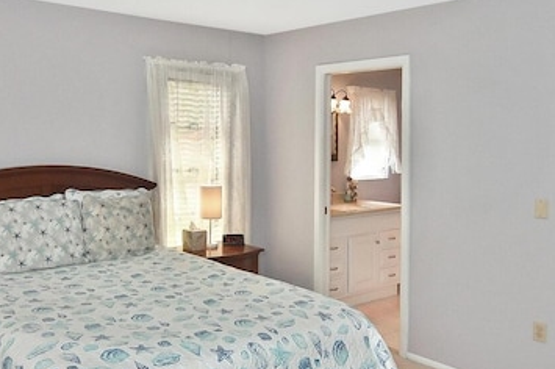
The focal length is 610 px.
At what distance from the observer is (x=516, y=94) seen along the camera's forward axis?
3.66 meters

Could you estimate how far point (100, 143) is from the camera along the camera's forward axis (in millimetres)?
4141

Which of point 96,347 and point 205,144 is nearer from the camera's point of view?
point 96,347

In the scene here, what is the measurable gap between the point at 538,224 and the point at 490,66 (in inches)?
38.2

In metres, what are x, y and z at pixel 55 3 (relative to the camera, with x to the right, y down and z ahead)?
(-1.46, -1.18, 3.88)

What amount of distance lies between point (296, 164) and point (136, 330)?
2864 millimetres

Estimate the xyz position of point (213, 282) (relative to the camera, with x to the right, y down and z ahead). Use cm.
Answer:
(-34, 51, 311)

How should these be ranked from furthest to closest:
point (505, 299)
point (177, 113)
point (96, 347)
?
point (177, 113), point (505, 299), point (96, 347)

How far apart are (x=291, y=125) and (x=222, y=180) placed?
0.73m

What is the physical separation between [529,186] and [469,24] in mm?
1053

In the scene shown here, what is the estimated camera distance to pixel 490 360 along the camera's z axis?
12.5ft

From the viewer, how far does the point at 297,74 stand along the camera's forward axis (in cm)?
495

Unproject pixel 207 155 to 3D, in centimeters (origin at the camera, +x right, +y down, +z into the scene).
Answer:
(-56, -23, 474)

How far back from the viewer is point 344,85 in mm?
6014

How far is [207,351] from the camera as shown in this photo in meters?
2.16

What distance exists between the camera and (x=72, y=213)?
3.54 metres

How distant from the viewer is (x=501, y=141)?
3738 millimetres

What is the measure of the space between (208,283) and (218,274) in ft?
0.66

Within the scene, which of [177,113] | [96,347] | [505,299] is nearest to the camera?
[96,347]

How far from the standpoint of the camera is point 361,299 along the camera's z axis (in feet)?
18.0

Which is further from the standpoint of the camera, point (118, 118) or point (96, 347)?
point (118, 118)

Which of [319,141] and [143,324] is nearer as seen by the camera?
[143,324]

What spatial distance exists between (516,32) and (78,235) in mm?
2803
